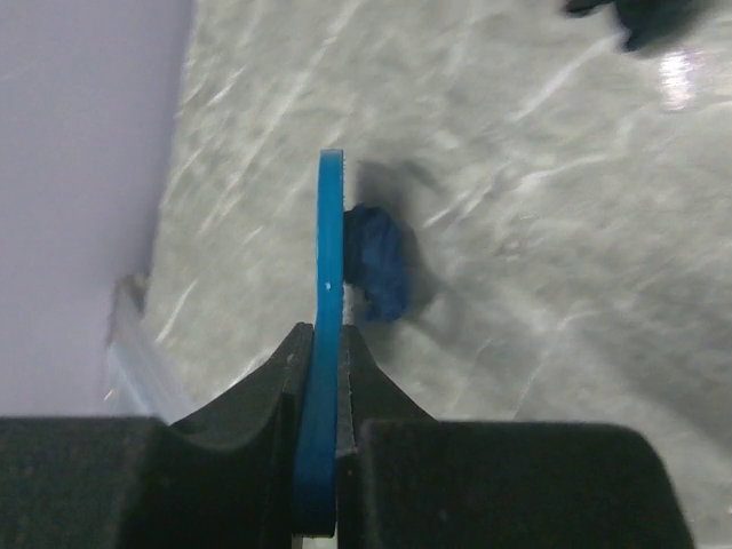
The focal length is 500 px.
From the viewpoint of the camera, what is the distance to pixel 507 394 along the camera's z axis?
194 millimetres

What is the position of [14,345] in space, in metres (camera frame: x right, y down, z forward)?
(-0.309, 0.063, 0.420)

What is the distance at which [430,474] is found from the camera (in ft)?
0.11

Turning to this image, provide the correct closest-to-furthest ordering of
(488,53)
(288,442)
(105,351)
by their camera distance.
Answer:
1. (288,442)
2. (488,53)
3. (105,351)

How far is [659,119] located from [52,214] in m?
0.39

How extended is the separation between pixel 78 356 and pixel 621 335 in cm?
48.8

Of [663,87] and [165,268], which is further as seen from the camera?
[165,268]

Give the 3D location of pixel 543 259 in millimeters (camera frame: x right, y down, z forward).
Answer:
(62, -5, 175)

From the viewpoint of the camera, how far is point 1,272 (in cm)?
37.0

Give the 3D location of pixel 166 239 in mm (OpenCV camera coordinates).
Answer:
(-155, -27, 379)

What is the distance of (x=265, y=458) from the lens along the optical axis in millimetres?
71

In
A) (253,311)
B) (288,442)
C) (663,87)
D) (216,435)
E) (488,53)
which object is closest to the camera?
(216,435)

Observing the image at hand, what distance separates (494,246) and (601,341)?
0.05m

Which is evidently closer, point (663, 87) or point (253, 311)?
point (663, 87)

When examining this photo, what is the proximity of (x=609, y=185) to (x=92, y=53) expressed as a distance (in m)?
0.32

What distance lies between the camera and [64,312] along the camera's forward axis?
1.419 feet

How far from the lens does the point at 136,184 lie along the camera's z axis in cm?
39.4

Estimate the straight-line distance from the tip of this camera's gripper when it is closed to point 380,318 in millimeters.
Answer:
67

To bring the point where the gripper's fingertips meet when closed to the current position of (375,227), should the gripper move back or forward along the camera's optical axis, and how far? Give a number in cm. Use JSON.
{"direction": "forward", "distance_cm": 6.2}

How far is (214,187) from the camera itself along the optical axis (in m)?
0.32

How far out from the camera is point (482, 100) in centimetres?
18.1

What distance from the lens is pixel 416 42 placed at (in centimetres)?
19.6

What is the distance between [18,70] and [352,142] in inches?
8.95

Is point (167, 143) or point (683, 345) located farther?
point (167, 143)

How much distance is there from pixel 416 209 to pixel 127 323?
355mm

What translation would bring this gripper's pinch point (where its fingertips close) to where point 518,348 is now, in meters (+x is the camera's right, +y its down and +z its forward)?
(0.068, 0.009, 0.038)

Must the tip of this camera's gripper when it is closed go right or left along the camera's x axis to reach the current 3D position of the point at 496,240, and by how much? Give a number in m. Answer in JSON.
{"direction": "right", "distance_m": 0.060}
